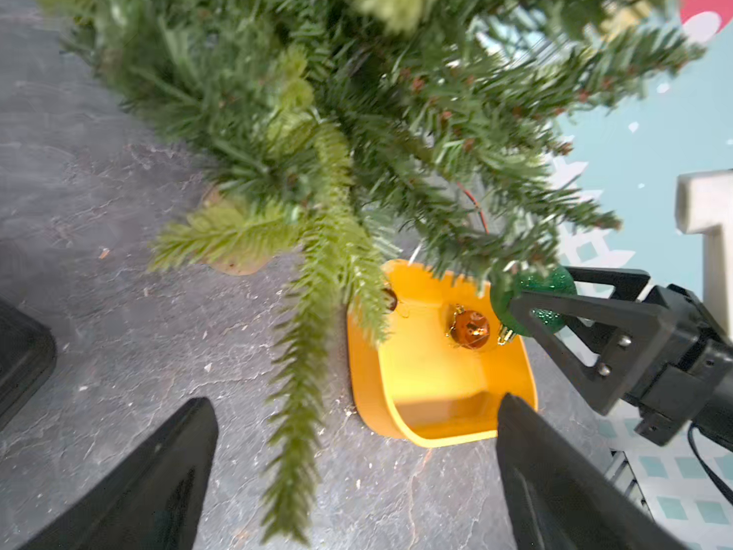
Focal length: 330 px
* **pixel (0, 402) camera range:** 0.148 m
* **line length pixel (723, 289) to pixel (285, 29):** 0.263 m
* **Euclidean pixel (166, 352)–pixel (0, 402):** 0.098 m
